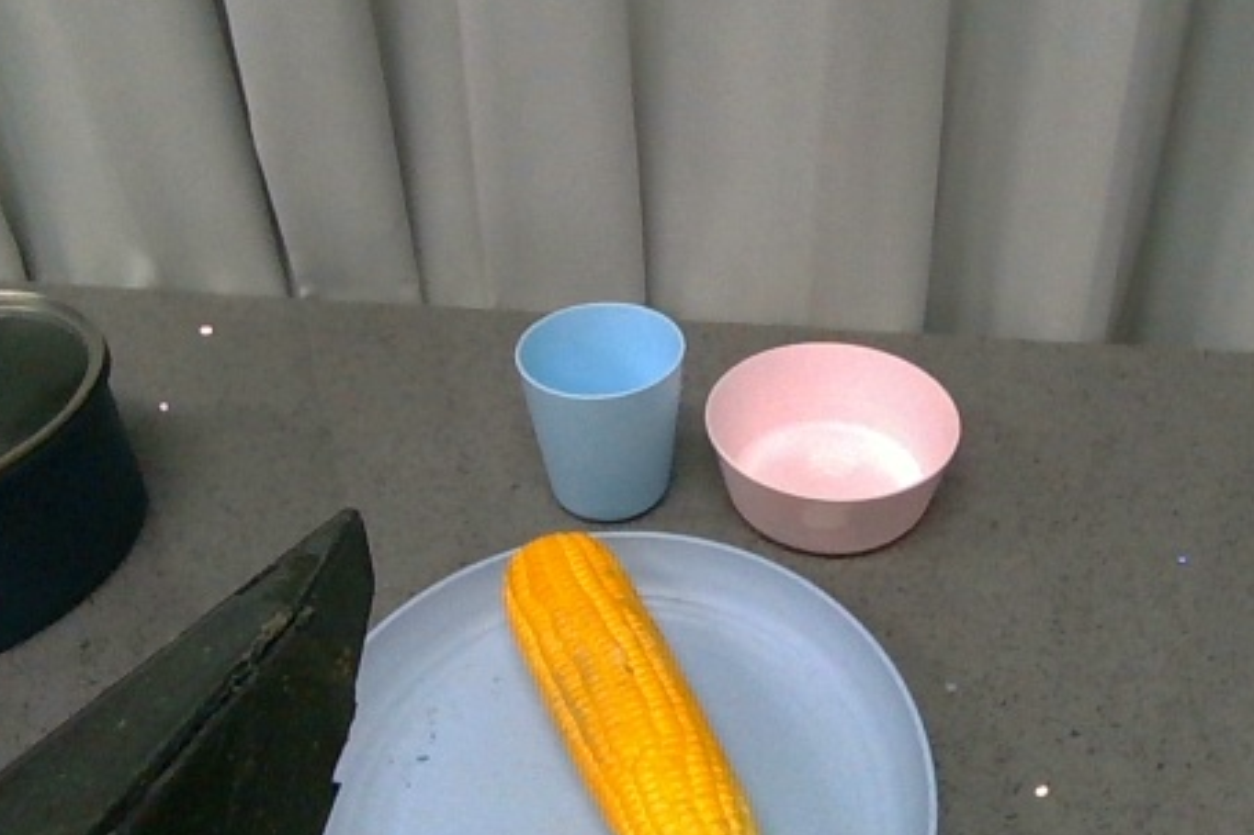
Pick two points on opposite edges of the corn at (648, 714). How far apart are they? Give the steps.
Physical size ~ 4.6 cm
Opposite edges: (572, 755), (691, 692)
Size in the image = sqrt((691 - 572)**2 + (755 - 692)**2) = 135 px
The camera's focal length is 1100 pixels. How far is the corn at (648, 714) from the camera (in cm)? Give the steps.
Distance from the camera = focal length * physical size / size in the image = 1100 * 4.6 / 135 = 37.5 cm
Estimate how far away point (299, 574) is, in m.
0.09
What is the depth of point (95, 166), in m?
0.68
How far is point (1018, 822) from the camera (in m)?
0.39
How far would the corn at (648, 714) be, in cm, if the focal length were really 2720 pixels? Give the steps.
Distance from the camera = focal length * physical size / size in the image = 2720 * 4.6 / 135 = 92.7 cm
